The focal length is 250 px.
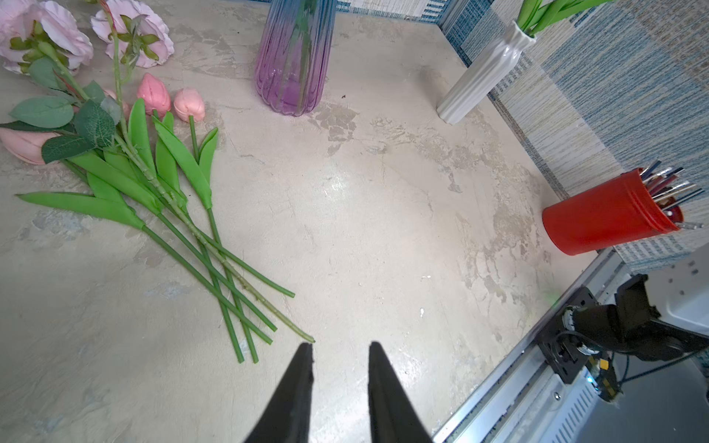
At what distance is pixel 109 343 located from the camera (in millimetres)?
219

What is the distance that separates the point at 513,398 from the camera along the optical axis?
0.341 metres

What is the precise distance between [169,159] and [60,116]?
0.305ft

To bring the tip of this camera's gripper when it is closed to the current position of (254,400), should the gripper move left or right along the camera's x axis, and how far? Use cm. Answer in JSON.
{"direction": "left", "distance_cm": 8.5}

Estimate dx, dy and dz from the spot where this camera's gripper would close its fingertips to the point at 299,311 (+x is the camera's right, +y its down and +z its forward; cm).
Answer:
(-5.1, 5.3, 19.0)

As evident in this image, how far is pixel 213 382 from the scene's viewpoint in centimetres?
23.4

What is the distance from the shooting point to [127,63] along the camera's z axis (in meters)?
0.296

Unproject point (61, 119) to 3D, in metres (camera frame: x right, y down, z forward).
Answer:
(-0.274, -0.086, 0.240)

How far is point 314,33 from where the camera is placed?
0.305 metres

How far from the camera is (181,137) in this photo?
0.318m

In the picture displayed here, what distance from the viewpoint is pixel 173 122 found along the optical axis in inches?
12.66

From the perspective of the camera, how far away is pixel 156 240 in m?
0.259

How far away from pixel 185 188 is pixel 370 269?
248 mm

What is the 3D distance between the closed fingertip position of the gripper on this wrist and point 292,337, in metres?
0.200

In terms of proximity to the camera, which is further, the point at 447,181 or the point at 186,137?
the point at 447,181

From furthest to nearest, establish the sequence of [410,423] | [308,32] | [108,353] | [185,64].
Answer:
[185,64] > [308,32] > [108,353] > [410,423]

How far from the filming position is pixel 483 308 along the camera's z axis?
1.255ft

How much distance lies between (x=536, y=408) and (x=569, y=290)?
0.785 ft

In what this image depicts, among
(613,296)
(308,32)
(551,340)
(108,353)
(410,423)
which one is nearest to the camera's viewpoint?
(410,423)

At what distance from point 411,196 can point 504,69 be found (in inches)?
10.62

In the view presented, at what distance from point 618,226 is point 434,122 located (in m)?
0.366

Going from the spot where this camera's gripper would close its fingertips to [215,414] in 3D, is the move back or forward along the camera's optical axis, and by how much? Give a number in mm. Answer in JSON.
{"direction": "forward", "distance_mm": 130}

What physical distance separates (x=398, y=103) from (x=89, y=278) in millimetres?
526

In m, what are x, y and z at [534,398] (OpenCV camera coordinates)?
(0.272, 0.245, 0.351)

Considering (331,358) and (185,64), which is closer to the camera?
(331,358)

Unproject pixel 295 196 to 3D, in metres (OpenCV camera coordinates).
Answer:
(-0.066, -0.024, 0.342)

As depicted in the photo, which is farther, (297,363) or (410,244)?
(410,244)
